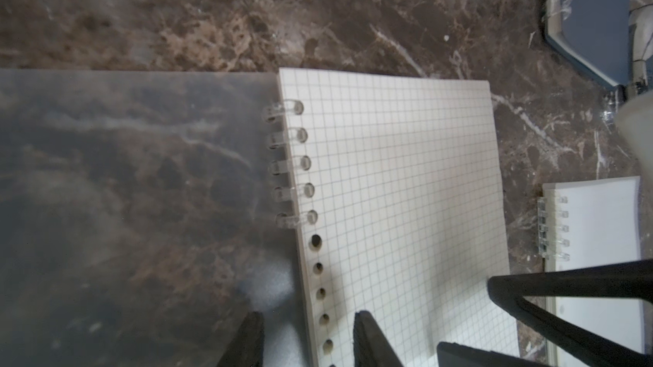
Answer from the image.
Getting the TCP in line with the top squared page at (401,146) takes 1.8 inches to the right and 1.7 inches up.
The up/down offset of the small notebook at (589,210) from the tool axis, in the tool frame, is 1.2 inches down.
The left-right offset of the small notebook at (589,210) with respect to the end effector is 9.0 inches to the right.
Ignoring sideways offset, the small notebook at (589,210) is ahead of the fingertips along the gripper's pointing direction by 4.5 inches.
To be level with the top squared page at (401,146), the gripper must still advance 2.4 inches.
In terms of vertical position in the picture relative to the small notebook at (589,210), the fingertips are further down.
